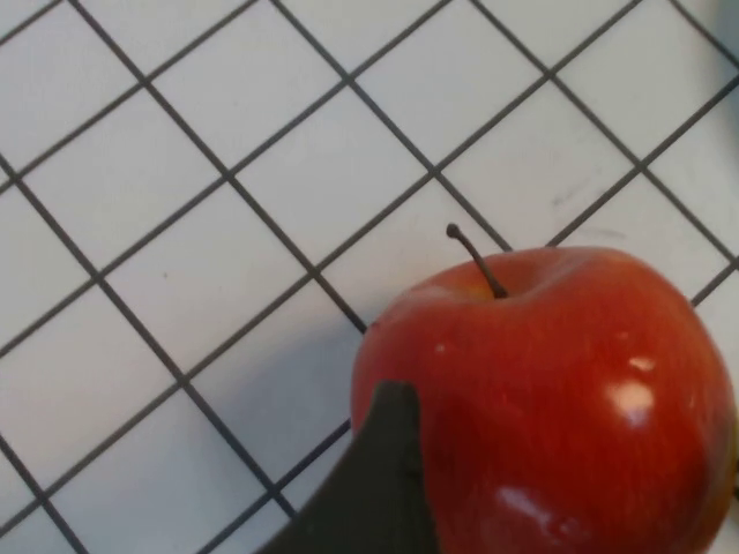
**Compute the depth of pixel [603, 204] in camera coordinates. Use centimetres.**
20.9cm

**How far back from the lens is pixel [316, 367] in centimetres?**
20.0cm

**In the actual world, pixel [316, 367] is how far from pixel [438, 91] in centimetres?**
9.2cm

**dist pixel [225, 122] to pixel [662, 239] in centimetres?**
13.5cm

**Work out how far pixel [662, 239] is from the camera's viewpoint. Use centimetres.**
20.6cm

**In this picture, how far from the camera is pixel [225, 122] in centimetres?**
21.4cm

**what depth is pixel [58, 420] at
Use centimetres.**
19.6cm

